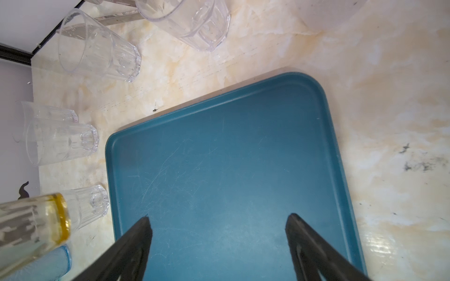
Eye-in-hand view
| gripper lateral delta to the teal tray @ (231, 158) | Right: 1.4 cm. |
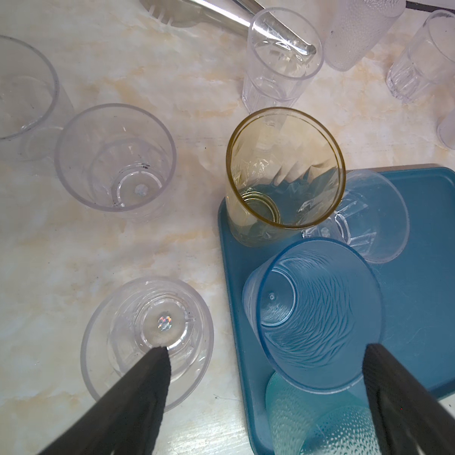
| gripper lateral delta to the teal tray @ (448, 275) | Right: 25.6 cm. |
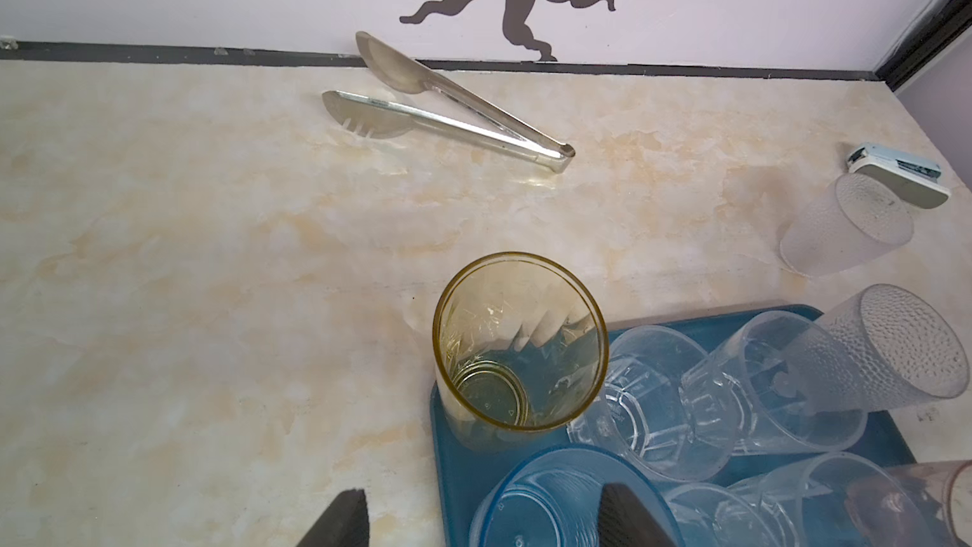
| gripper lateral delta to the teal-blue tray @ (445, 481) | Left: 2.2 cm. |
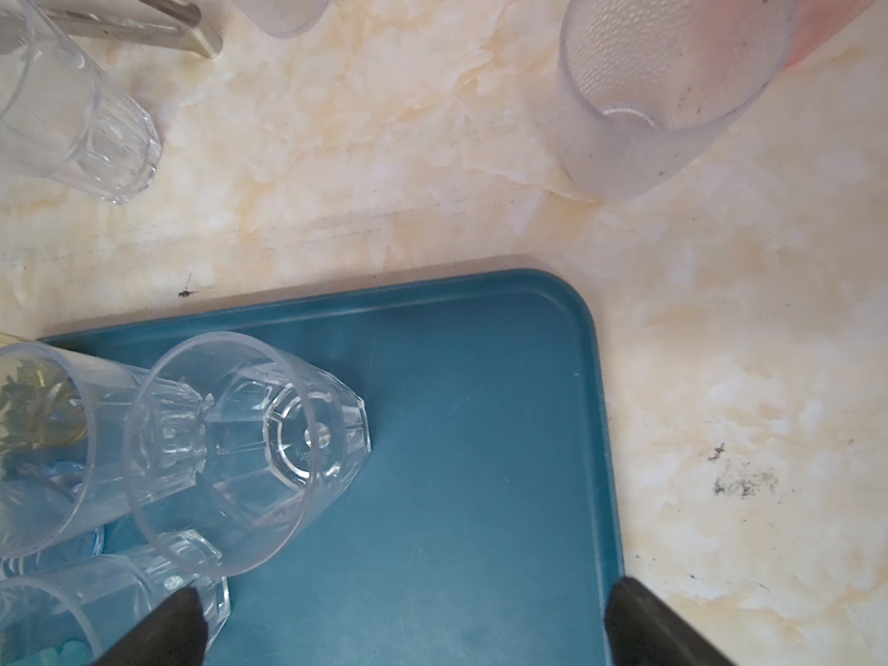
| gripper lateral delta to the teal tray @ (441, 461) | Right: 1.6 cm. |
